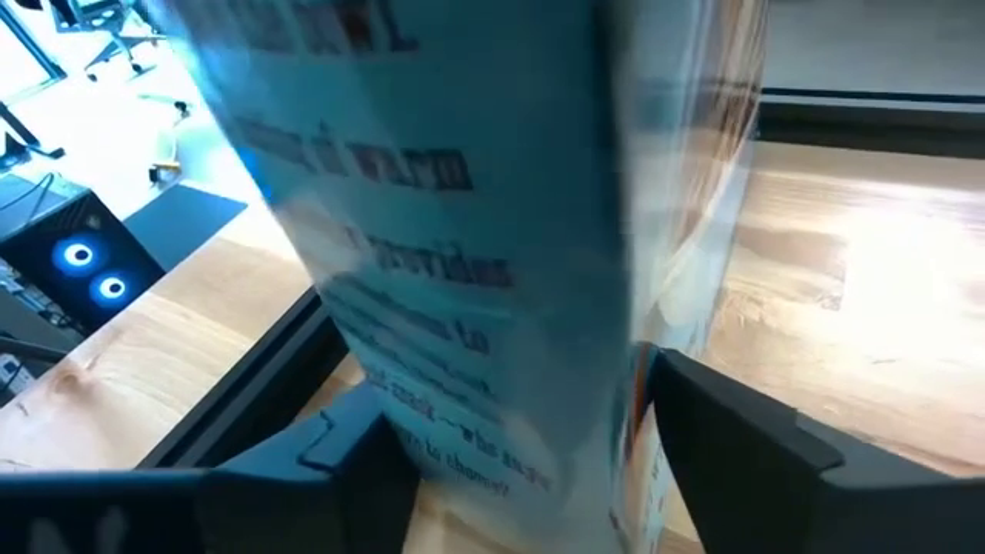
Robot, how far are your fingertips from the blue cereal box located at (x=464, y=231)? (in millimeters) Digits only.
67
